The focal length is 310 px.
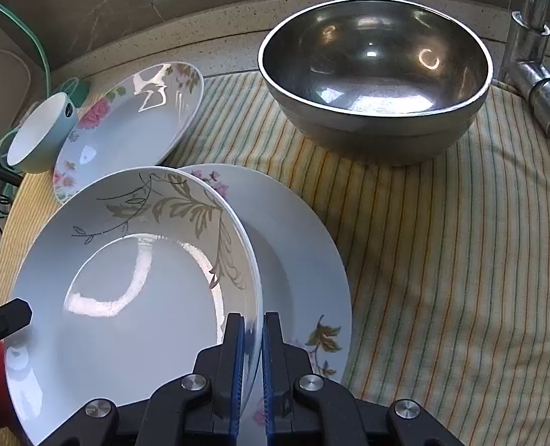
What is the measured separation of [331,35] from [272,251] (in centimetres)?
16.5

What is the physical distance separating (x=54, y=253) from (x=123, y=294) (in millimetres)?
65

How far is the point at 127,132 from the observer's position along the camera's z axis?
292mm

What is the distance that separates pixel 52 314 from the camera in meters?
0.165

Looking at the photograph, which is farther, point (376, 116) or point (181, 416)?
point (376, 116)

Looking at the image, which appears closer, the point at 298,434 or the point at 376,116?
the point at 298,434

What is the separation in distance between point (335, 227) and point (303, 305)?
55mm

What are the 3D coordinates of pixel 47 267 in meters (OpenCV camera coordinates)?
(-0.156, 0.028, 0.170)

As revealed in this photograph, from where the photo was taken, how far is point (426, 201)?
18.0 centimetres

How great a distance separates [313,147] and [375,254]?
90 mm

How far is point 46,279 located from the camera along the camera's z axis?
0.168 meters

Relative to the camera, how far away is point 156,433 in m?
0.052

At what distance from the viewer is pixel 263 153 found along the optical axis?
226 millimetres

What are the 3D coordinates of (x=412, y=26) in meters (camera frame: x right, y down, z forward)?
(0.101, -0.142, 0.174)

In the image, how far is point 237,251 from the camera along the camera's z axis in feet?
0.461

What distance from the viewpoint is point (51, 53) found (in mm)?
440

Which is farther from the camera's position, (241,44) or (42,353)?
(241,44)

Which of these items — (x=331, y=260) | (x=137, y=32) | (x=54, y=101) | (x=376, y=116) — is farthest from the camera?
(x=137, y=32)

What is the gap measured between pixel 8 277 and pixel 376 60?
44.8 cm

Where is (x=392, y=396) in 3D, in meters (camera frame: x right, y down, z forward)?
(0.066, 0.093, 0.142)

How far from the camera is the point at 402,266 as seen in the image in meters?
0.167

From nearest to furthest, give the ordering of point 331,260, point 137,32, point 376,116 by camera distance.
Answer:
point 376,116 < point 331,260 < point 137,32

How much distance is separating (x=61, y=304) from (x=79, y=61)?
20.52 inches
